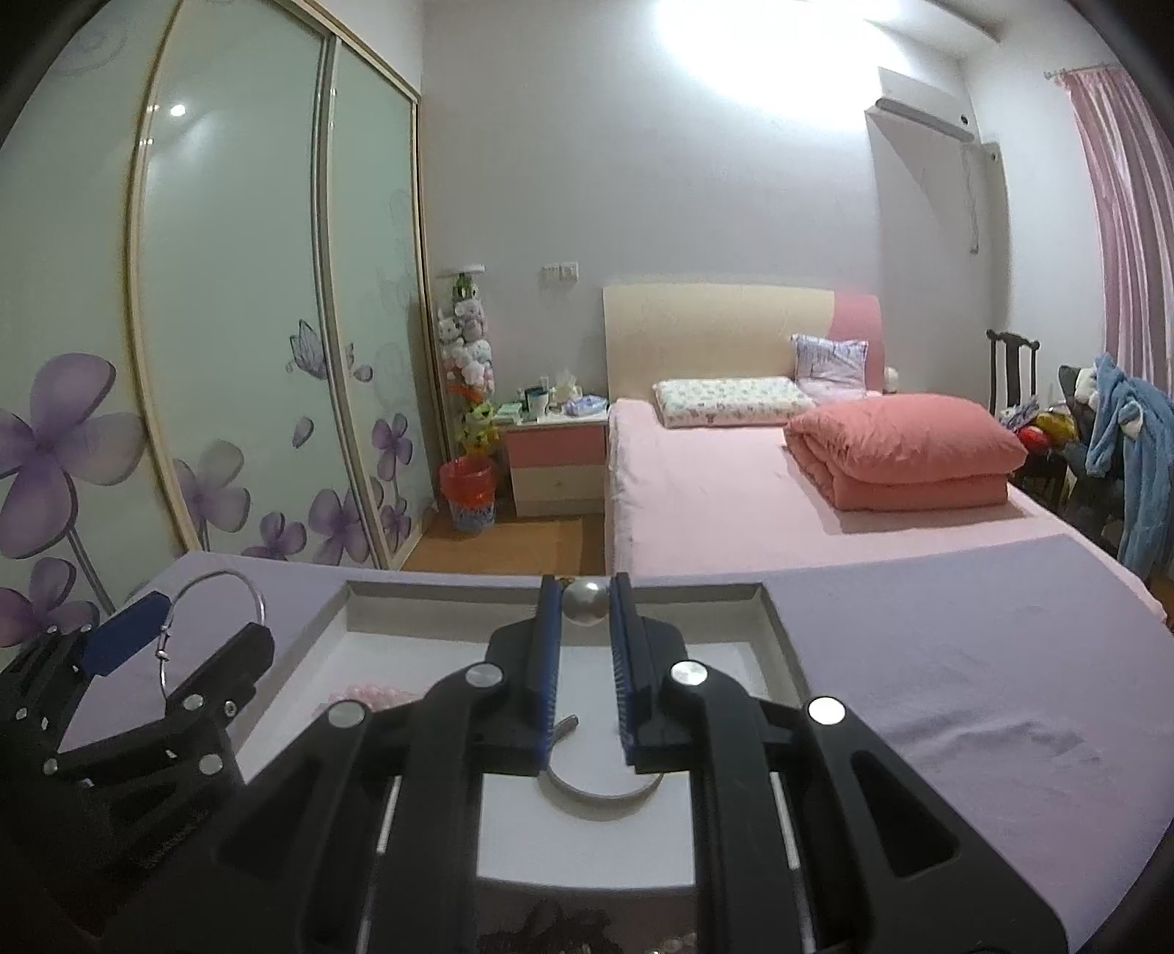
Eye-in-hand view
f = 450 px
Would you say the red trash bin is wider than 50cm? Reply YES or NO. NO
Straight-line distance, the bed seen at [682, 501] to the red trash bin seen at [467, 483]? Approx. 107.5cm
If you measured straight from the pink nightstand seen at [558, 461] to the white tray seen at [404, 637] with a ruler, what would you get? Approx. 168.9cm
